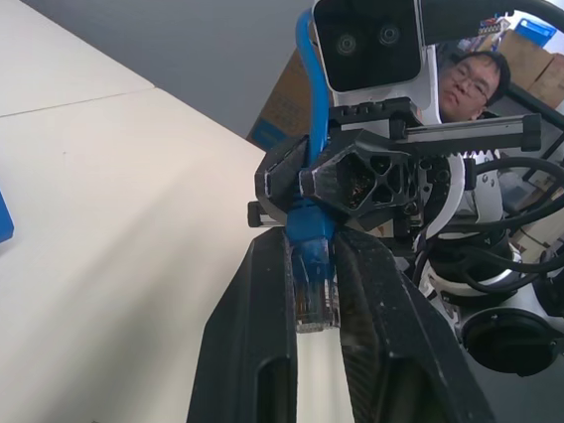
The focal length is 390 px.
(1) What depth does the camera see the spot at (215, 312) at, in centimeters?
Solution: ~6.9 cm
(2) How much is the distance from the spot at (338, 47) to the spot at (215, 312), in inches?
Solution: ~4.9 in
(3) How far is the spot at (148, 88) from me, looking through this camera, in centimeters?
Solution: ~61.9 cm
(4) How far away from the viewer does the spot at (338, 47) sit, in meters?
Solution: ~0.154 m
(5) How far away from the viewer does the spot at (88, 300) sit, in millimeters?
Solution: ~244 mm
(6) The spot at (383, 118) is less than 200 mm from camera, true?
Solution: Yes
